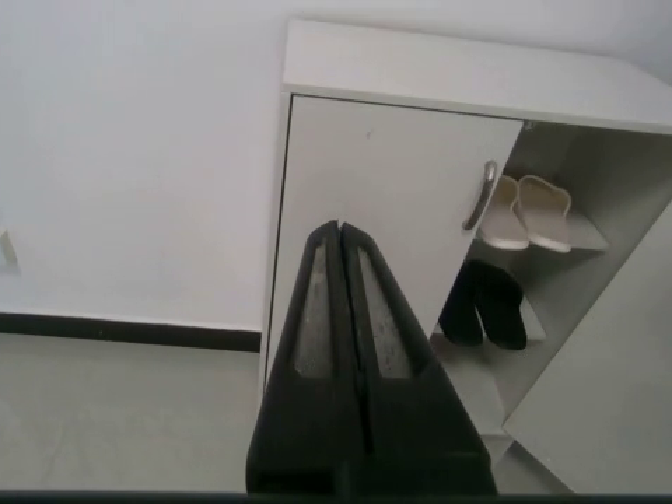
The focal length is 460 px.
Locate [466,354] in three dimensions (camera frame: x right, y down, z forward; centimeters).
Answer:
(24.0, 19.1, 86.4)

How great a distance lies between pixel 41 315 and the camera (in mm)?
827

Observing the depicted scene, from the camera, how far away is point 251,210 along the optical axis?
28.29 inches

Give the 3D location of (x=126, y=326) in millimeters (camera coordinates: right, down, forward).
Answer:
(-406, 145, 855)

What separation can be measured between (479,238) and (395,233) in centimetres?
13.0

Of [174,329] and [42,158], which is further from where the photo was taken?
[174,329]

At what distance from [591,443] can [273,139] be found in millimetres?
613

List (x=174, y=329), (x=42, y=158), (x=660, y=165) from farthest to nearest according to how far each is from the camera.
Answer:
(x=174, y=329) > (x=42, y=158) > (x=660, y=165)

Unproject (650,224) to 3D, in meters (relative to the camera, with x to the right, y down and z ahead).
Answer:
(0.342, -0.030, 0.523)

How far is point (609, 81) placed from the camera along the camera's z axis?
51.1 cm

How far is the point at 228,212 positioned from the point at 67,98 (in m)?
0.270

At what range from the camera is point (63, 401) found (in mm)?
779

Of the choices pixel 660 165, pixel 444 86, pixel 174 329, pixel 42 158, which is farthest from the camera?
pixel 174 329

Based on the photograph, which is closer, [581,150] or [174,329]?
[581,150]

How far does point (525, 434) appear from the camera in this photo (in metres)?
0.731

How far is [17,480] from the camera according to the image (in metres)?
0.666

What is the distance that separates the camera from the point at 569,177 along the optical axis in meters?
0.682

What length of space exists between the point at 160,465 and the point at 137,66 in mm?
616

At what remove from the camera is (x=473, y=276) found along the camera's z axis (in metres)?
0.745

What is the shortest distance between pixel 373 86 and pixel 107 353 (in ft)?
2.474

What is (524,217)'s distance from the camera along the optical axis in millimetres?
584

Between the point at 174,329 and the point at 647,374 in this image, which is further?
the point at 174,329

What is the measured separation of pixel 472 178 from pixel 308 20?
0.290m
